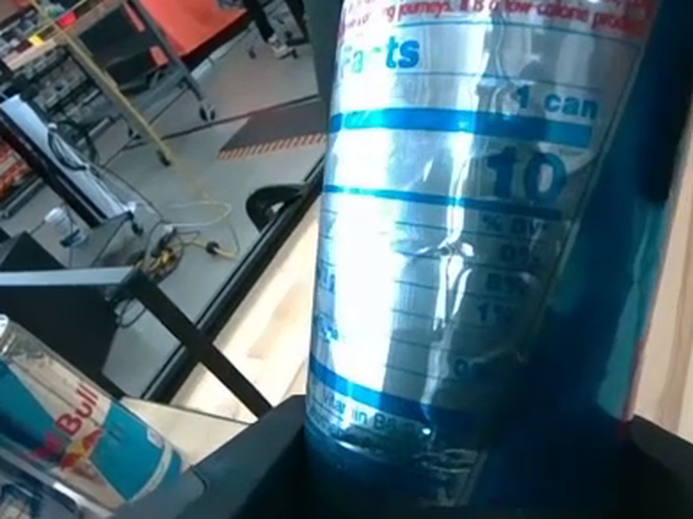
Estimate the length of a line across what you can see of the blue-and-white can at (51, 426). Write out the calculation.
True span ~ 5.0 cm
Endpoints: (27, 460), (85, 379)
Apparent span = sqrt((85 - 27)**2 + (460 - 379)**2) = 100 px
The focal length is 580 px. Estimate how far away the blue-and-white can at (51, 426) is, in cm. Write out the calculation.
Distance = focal length * true span / apparent span = 580 * 5.0 / 100 = 29.0 cm
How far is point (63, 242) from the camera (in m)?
3.277
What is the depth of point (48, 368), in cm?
29.7
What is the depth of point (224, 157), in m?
3.553
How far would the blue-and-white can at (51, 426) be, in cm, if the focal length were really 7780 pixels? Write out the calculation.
Distance = focal length * true span / apparent span = 7780 * 5.0 / 100 = 389.0 cm
